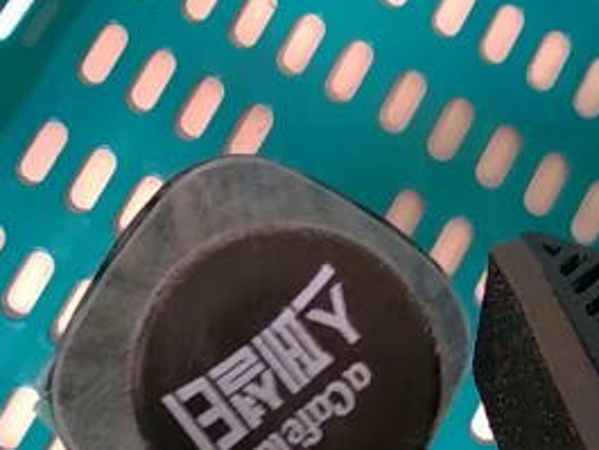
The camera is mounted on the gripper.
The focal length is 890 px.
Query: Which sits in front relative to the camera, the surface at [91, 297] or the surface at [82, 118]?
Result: surface at [91, 297]
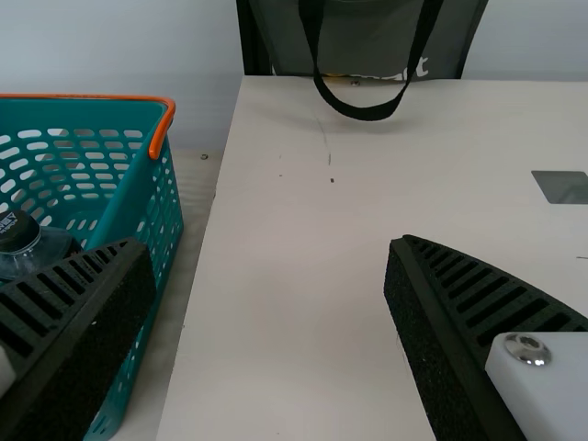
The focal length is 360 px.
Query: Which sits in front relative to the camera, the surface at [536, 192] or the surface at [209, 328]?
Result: surface at [209, 328]
